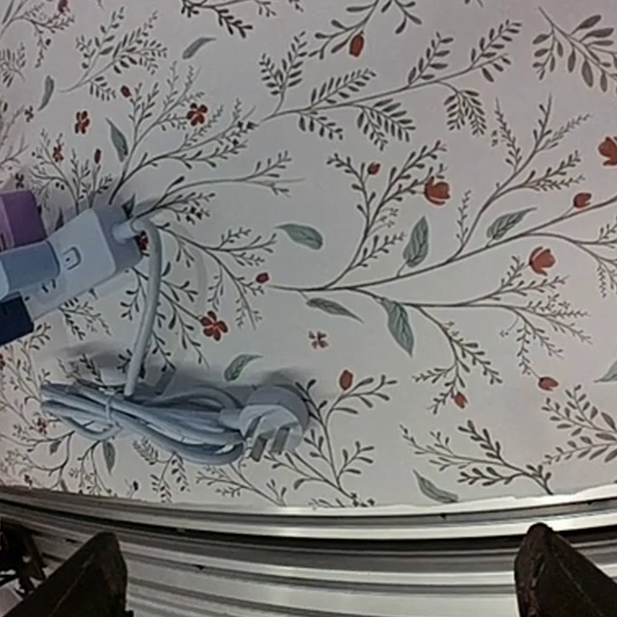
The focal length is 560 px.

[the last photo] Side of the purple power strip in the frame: left.
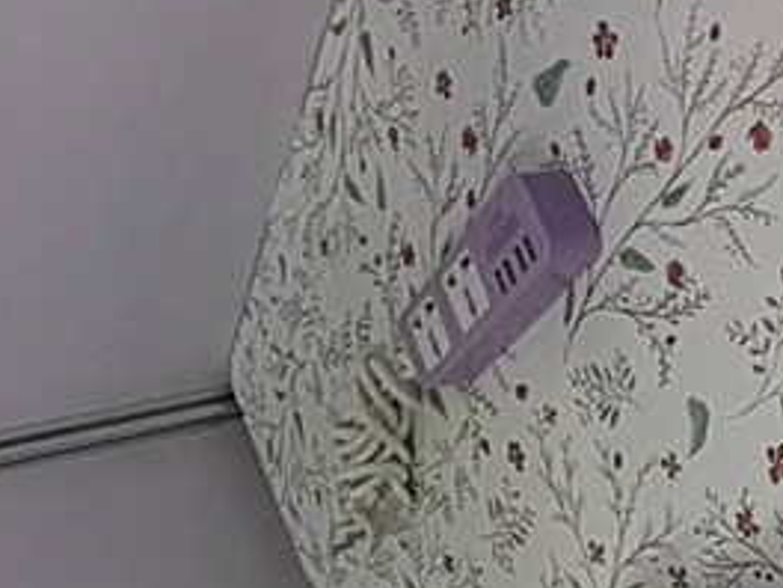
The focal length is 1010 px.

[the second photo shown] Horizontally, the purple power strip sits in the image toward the right.
